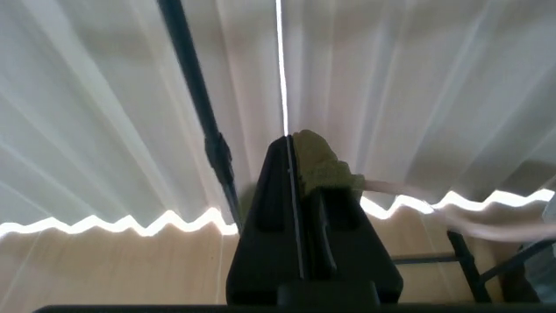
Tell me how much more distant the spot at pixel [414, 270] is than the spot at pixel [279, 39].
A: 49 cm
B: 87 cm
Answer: A
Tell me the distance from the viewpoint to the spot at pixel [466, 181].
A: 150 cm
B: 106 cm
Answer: B
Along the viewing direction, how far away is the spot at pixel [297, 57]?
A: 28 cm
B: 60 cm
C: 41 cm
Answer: B
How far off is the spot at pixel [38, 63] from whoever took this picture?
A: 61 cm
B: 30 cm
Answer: A
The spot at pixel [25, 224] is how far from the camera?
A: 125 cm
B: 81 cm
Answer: A
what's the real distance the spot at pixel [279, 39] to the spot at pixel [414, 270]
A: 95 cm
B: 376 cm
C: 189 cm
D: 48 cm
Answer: A
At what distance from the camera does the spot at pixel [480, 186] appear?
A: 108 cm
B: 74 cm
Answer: A
